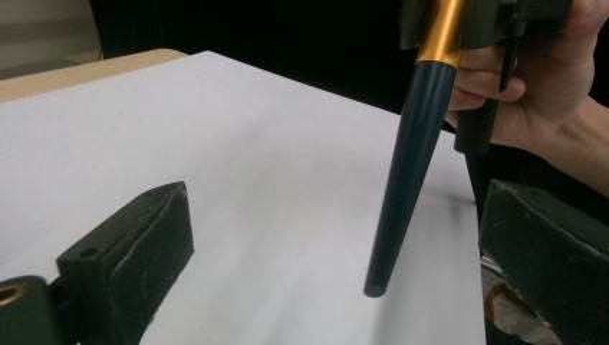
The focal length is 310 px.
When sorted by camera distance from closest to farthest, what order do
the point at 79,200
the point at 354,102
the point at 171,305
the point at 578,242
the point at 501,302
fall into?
the point at 578,242 < the point at 171,305 < the point at 79,200 < the point at 501,302 < the point at 354,102

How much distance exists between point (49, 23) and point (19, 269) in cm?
162.4

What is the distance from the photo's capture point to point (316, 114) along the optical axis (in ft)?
1.517

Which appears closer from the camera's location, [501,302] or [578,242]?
[578,242]

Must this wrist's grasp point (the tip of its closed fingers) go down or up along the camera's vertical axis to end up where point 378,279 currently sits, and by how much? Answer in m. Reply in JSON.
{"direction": "down", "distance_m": 0.039}

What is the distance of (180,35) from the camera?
1.298 metres

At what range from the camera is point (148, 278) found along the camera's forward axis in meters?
0.069

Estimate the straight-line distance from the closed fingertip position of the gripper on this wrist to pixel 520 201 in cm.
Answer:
5.7

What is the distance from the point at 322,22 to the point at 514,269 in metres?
1.064

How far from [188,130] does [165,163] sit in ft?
0.224

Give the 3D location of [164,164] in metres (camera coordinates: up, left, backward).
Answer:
(0.008, 0.136, -0.300)

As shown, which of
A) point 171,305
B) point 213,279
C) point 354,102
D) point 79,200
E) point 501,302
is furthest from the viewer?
point 354,102

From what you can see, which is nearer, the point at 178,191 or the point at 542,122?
the point at 178,191

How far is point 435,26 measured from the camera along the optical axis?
0.117 metres

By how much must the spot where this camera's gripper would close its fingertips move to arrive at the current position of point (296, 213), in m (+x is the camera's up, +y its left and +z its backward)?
(-0.029, 0.017, -0.169)

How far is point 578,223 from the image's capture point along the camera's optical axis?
0.066 metres

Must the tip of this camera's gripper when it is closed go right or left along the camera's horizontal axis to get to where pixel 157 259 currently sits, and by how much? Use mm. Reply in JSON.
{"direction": "left", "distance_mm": 44}

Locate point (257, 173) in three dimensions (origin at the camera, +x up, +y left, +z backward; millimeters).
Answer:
(-1, 48, -319)

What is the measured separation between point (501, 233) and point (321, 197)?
230 millimetres

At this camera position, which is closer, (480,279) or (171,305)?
(171,305)

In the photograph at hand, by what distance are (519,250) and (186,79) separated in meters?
0.484

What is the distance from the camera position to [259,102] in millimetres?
453

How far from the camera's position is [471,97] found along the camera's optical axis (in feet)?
0.637

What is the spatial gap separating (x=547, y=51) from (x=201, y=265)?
25.6 cm

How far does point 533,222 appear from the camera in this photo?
72 millimetres

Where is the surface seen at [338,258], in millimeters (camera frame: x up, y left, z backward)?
(-69, -27, -250)

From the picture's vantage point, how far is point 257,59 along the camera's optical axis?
118.4cm
